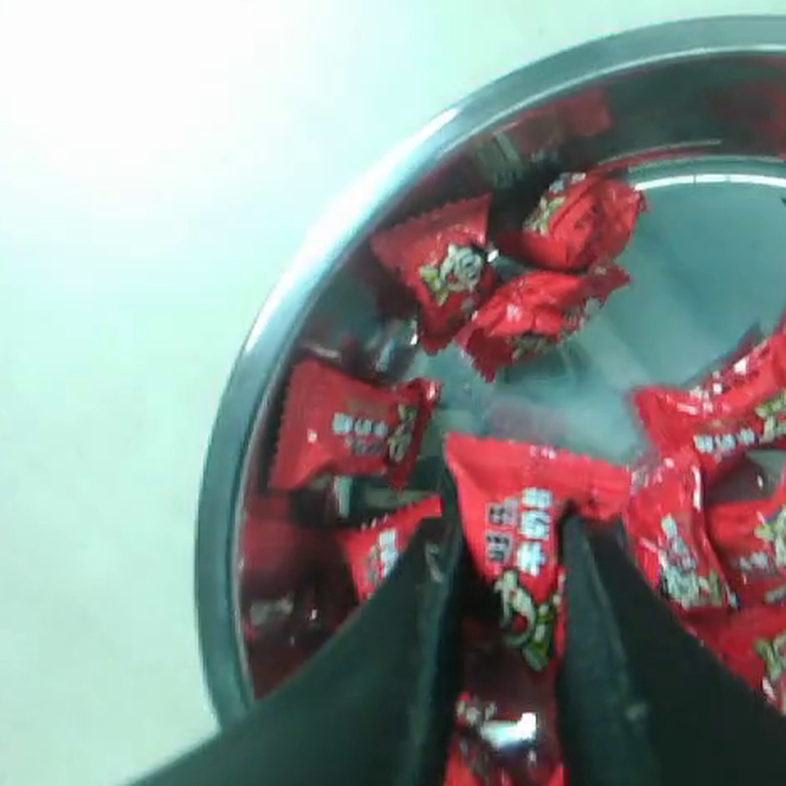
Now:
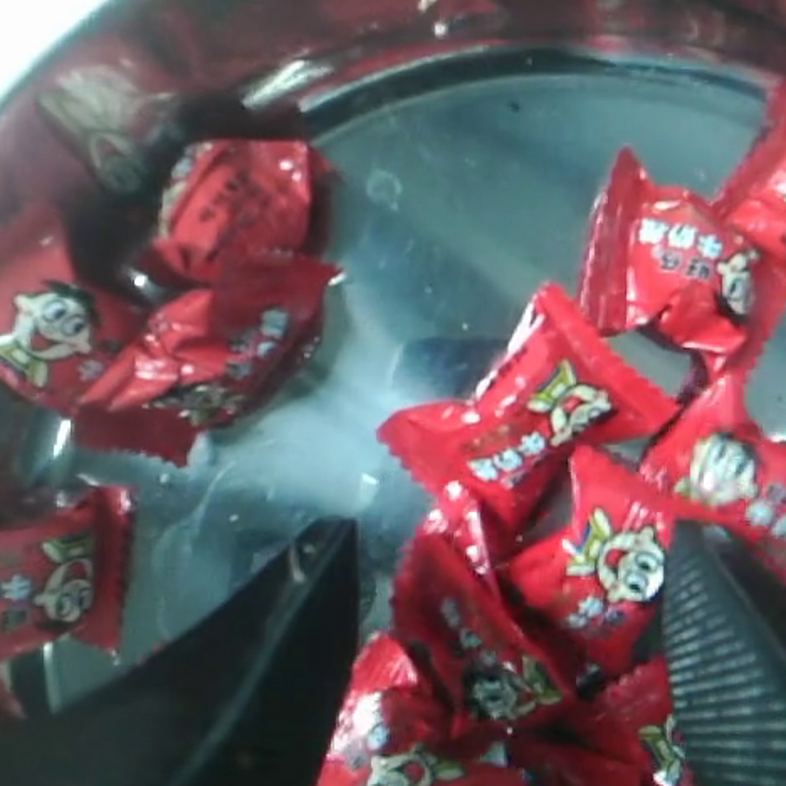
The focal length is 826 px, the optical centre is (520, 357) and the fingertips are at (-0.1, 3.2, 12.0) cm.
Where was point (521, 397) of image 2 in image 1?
[751, 403]
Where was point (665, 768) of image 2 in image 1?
[771, 669]
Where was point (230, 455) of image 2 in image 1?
[516, 383]
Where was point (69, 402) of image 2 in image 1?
[447, 321]
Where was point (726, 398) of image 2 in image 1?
out of view
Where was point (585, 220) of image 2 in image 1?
out of view
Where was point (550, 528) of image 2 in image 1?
[738, 496]
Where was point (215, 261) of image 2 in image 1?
[581, 258]
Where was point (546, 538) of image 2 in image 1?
[737, 503]
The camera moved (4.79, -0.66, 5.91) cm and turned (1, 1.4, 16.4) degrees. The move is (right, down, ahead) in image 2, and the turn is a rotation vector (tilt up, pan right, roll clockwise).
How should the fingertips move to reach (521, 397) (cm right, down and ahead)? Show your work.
Same point in image 1: (751, 403)
Lens distortion: small
Without the rotation = (751, 403) rotated by (-1, -1.4, -16.4) degrees = (735, 353)
Disparity in x = 735 - 521 = 214 px
Pixels from centre = 735 - 520 = 215 px
Depth = (focal length * move right - pixels from centre * move ahead) / disparity = (826 * 4.79 - 215 * 5.91) / 214 = (3956.54 - 1270.65) / 214 = 2685.89 / 214 = 12.6 cm
Right of the camera = (x - centre x) * depth / focal length = (521 - 520) * 12.6 / 826 = 0.0 cm
Down from the camera = (y - centre y) * depth / focal length = (397 - 357) * 12.6 / 826 = 0.6 cm
From the fingertips = (right, down, depth) - fingertips = (0.0, 0.6, 12.6) - (-0.1, 3.2, 12.0) = (0.1, -2.6, 0.6) cm
Between the fingers? no
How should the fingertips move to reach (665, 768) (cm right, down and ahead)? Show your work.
Same point in image 1: (771, 669)
Lens distortion: small
Without the rotation = (771, 669) rotated by (-1, -1.4, -16.4) degrees = (830, 602)
Disparity in y = 602 - 768 = -166 px
Pixels from centre = 602 - 357 = 245 px
Depth = (focal length * move down - pixels from centre * move ahead) / disparity = (826 * (-0.66) - 245 * 5.91) / (-166) = (-545.16 - 1447.95) / (-166) = -1993.11 / (-166) = 12.0 cm
Right of the camera = (x - centre x) * depth / focal length = (665 - 520) * 12.0 / 826 = 2.1 cm
Down from the camera = (y - centre y) * depth / focal length = (768 - 357) * 12.0 / 826 = 6.0 cm
From the fingertips = (right, down, depth) - fingertips = (2.1, 6.0, 12.0) - (-0.1, 3.2, 12.0) = (2.2, 2.8, 0.0) cm
Between the fingers? no
